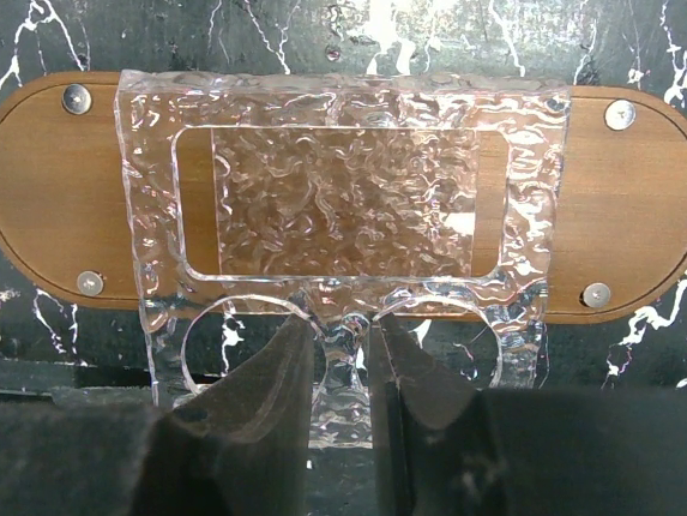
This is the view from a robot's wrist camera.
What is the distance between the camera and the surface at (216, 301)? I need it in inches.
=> 5.1
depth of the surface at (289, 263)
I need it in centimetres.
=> 12.8
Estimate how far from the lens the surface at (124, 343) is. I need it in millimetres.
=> 269
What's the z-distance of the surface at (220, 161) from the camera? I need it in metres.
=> 0.118
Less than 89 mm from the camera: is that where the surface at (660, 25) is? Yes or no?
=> No
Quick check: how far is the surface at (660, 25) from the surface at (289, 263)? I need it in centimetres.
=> 20.2
